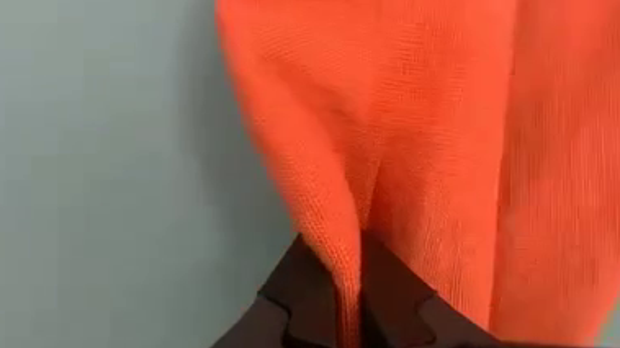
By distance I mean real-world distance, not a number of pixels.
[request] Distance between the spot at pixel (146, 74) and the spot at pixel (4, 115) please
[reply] The actual distance between the spot at pixel (146, 74) and the spot at pixel (4, 115) is close to 3.3cm.
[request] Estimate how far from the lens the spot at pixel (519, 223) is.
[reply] The depth at the spot at pixel (519, 223) is 12.6cm.
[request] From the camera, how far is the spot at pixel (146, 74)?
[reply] The spot at pixel (146, 74) appears at a camera distance of 12.2cm.
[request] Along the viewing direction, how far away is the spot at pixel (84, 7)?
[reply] Measured from the camera, the spot at pixel (84, 7) is 12.1cm away.
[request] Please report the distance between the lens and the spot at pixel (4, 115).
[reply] The distance between the lens and the spot at pixel (4, 115) is 11.5cm.
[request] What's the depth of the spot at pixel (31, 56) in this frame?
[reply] The z-distance from the camera to the spot at pixel (31, 56) is 11.7cm.
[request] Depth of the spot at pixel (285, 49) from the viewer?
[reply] The z-distance from the camera to the spot at pixel (285, 49) is 11.7cm.
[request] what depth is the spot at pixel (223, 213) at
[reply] The depth at the spot at pixel (223, 213) is 12.3cm.
